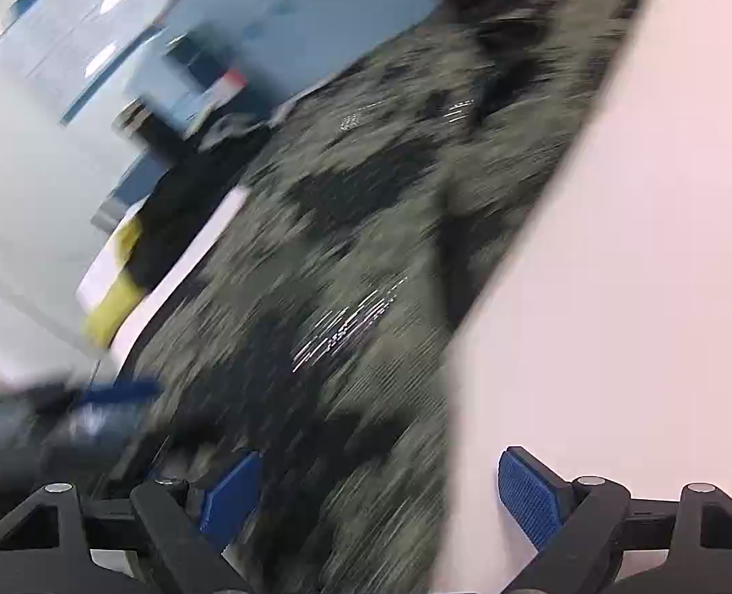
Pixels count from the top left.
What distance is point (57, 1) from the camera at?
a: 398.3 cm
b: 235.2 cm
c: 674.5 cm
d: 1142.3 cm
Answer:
b: 235.2 cm
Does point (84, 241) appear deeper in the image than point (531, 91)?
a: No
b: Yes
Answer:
b: Yes
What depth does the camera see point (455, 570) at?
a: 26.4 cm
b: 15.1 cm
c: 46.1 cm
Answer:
b: 15.1 cm
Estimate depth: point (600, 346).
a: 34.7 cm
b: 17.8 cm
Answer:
b: 17.8 cm
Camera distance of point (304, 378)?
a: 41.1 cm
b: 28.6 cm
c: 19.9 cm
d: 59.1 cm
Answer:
b: 28.6 cm
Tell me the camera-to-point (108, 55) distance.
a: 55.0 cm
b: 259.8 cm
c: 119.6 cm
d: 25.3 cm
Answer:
b: 259.8 cm
